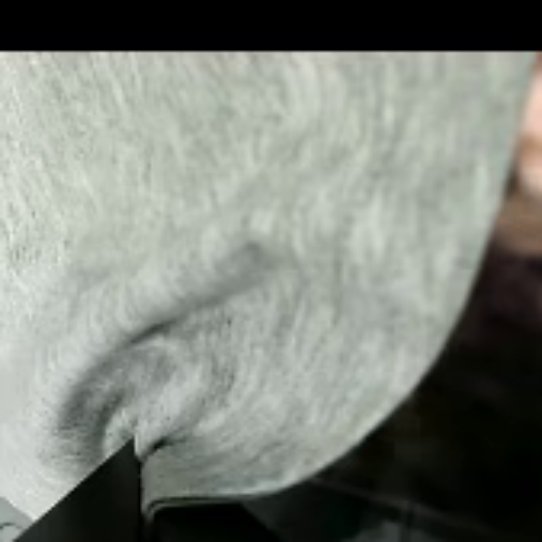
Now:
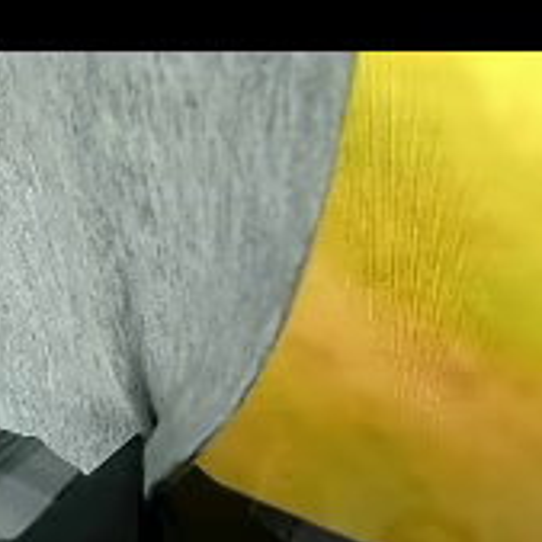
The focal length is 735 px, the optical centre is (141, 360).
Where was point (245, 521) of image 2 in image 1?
on the gripper
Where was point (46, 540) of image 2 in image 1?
on the gripper
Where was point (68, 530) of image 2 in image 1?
on the gripper
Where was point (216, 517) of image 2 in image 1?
on the gripper
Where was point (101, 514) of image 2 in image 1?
on the gripper
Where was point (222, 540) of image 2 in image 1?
on the gripper
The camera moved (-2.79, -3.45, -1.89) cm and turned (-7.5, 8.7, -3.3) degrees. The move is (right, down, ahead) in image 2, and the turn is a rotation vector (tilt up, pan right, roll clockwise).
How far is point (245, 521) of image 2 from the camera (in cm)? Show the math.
Match in image 1: it moves with the camera, so can't triangulate
Estimated depth ≈ 14.5 cm
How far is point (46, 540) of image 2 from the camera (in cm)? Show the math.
Match in image 1: it moves with the camera, so can't triangulate
Estimated depth ≈ 13.4 cm
